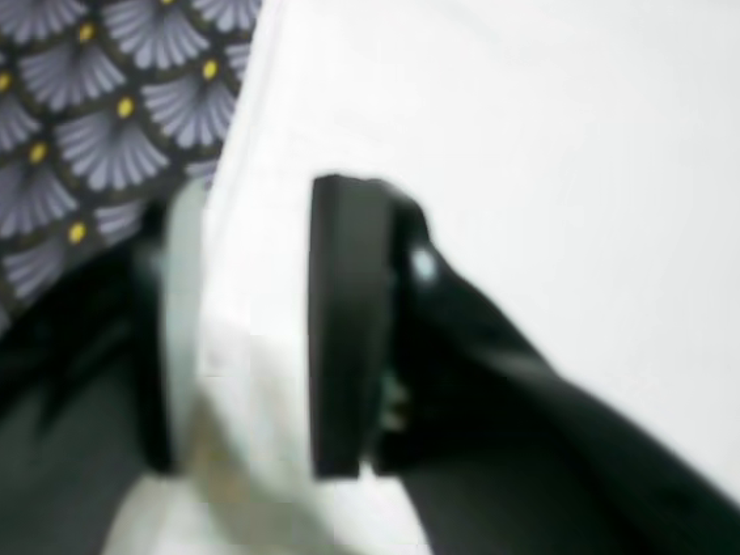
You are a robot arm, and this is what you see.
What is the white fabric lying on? A dark fan-patterned cloth
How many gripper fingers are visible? There are two gripper fingers.
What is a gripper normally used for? Grasping and holding objects
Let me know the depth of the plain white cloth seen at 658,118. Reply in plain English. In this image, the depth of the plain white cloth seen at 658,118 is roughly 0.221 metres.
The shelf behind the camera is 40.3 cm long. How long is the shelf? The shelf is 40.3 cm long.
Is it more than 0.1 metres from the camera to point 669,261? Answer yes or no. Yes.
